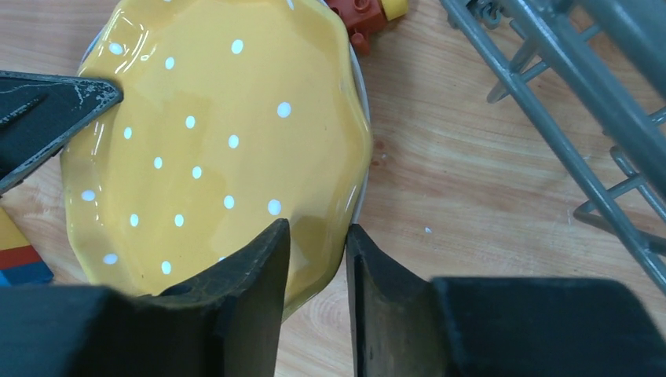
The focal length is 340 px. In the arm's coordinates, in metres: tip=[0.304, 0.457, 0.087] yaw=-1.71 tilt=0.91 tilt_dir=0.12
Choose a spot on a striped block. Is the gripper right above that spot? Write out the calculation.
Striped block: at (23, 269)
Where the gripper would land: (316, 227)
Error right in the image ≈ -0.288 m
Error up in the image ≈ -0.050 m
Image right, in the arm's axes = (cos(yaw), sin(yaw)) = (cos(-1.71), sin(-1.71)) = (-0.139, -0.990)
Image up, in the arm's axes = (-sin(yaw), cos(yaw)) = (0.990, -0.139)
Move = error right · image right + error up · image up = -0.288 · (-0.139, -0.990) + (-0.050) · (0.990, -0.139) = (-0.009, 0.292) m
Goal = tip + move = (0.304, 0.457) + (-0.009, 0.292) = (0.295, 0.749) m
Length of the move = √((-0.009)² + 0.292²) = 0.292 m
Lined up (within 0.02 m)? 0.292 ≥ 0.02, so no
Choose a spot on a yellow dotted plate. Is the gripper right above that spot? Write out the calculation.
Yellow dotted plate: at (228, 149)
Where the gripper would land: (316, 227)
Error right in the image ≈ -0.052 m
Error up in the image ≈ 0.037 m
Image right, in the arm's axes = (cos(yaw), sin(yaw)) = (cos(-1.71), sin(-1.71)) = (-0.139, -0.990)
Image up, in the arm's axes = (-sin(yaw), cos(yaw)) = (0.990, -0.139)
Move = error right · image right + error up · image up = -0.052 · (-0.139, -0.990) + 0.037 · (0.990, -0.139) = (0.044, 0.046) m
Goal = tip + move = (0.304, 0.457) + (0.044, 0.046) = (0.348, 0.503) m
Length of the move = √(0.044² + 0.046²) = 0.064 m
Lined up (within 0.02 m)? 0.064 ≥ 0.02, so no
